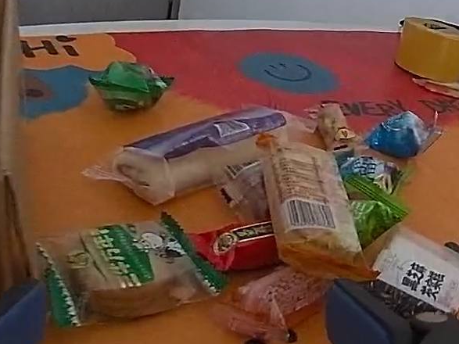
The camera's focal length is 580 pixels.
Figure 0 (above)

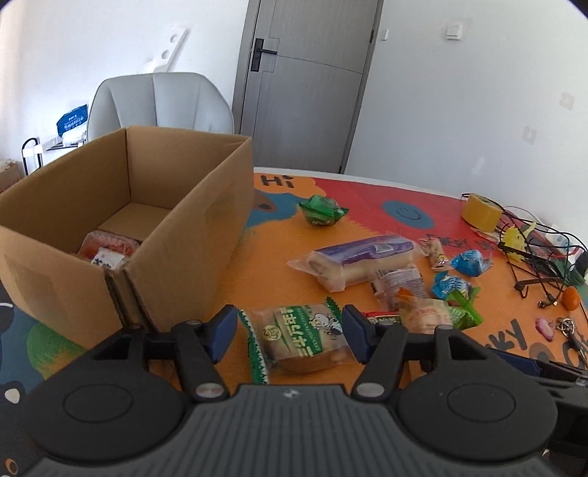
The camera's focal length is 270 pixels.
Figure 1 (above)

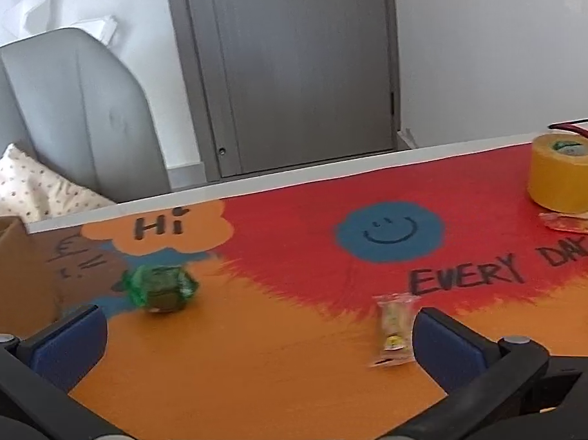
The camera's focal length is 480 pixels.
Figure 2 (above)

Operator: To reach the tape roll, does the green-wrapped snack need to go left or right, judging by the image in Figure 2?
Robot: right
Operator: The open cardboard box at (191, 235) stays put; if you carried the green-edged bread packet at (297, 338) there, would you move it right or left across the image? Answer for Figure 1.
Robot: left
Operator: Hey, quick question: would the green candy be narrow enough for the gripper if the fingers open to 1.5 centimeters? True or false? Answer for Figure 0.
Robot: false
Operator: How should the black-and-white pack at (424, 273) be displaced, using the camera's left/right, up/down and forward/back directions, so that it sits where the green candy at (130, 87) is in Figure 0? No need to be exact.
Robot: left by 15 centimeters, up by 10 centimeters and forward by 13 centimeters
